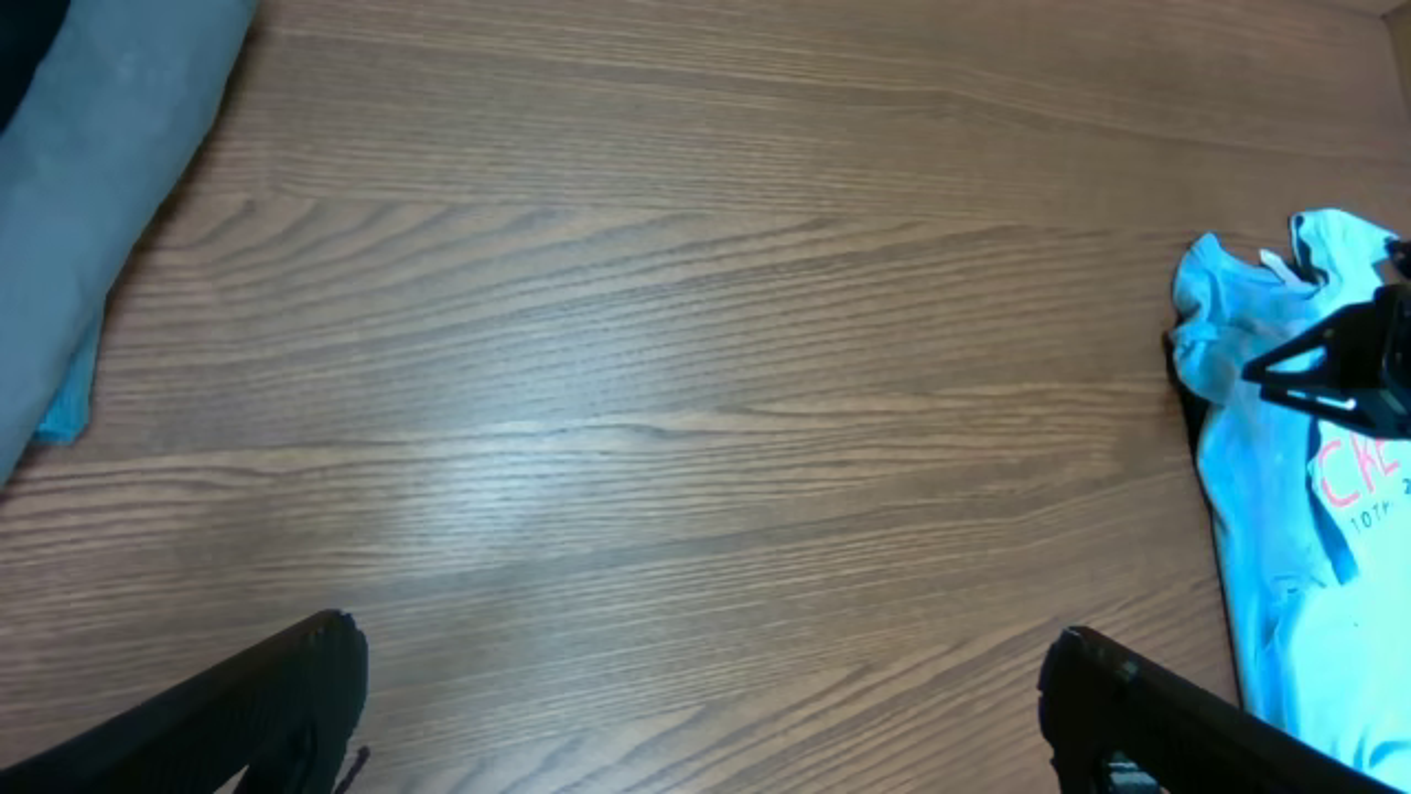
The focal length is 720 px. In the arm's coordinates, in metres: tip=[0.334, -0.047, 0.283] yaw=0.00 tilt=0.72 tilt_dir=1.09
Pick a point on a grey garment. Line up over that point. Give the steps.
Grey garment: pixel (111, 124)
Spot straight below the gripper: (485, 555)
Offset right in the image ≈ -0.155 m
Offset up in the image ≈ 0.166 m
Image right, in the arm's axes = (cos(yaw), sin(yaw)) = (cos(0.00), sin(0.00)) = (1.000, 0.000)
Image up, in the arm's axes = (-sin(yaw), cos(yaw)) = (0.000, 1.000)
Move = offset right × image right + offset up × image up = -0.155 × (1.000, 0.000) + 0.166 × (0.000, 1.000) = (-0.155, 0.166) m
New position = tip + move = (0.334, -0.047) + (-0.155, 0.166) = (0.179, 0.119) m
Length of the move = √((-0.155)² + 0.166²) = 0.227 m
Lined up before moving (within 0.02 m)? 0.227 ≥ 0.02, so no
